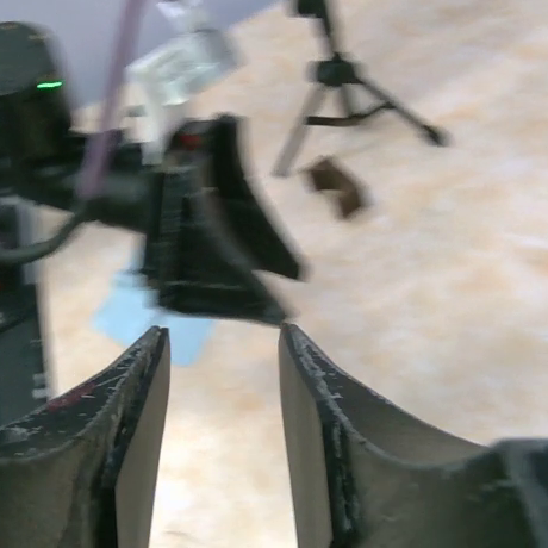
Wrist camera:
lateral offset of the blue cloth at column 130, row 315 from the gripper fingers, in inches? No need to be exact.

left: 4

